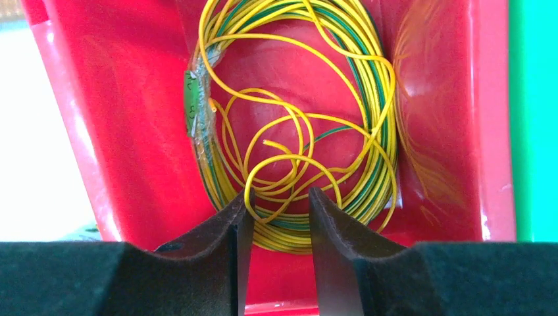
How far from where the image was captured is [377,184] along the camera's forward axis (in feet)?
0.500

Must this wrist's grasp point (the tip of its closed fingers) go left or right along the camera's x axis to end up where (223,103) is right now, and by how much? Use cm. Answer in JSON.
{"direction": "left", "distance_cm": 3.3}

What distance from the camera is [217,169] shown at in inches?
6.14

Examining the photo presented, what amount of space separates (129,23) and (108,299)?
137 mm

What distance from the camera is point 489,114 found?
0.302 ft

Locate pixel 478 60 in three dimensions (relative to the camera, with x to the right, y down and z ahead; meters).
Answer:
(0.062, -0.032, 0.090)

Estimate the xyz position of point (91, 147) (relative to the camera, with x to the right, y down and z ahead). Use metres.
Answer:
(-0.077, -0.006, 0.113)

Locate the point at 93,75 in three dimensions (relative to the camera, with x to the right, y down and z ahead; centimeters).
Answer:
(-7.7, -3.5, 11.4)

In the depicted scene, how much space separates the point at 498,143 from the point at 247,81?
0.395 feet

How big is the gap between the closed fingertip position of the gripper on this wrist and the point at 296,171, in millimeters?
15

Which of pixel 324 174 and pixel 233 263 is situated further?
pixel 324 174

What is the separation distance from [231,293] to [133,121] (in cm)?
8.9

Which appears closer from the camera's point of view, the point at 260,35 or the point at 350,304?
the point at 350,304

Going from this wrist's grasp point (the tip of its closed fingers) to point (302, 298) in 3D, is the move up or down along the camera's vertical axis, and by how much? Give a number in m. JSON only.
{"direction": "down", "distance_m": 0.049}

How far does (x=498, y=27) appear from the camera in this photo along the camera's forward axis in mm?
87

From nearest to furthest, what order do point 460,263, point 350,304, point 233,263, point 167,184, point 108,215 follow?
point 460,263, point 350,304, point 233,263, point 108,215, point 167,184

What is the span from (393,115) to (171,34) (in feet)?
0.409

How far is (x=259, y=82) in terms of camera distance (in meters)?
0.160

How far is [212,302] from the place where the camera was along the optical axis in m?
0.067

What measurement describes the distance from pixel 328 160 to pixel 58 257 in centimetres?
13.9

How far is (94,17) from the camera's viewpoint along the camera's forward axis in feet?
0.383

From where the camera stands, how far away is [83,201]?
18.1 centimetres

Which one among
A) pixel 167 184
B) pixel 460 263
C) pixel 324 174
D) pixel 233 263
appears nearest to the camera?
pixel 460 263

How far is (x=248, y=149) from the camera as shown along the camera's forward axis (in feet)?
0.527

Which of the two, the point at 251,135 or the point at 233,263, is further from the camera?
the point at 251,135

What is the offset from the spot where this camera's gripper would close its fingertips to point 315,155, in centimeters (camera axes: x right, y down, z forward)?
(1.9, -1.9, 1.2)
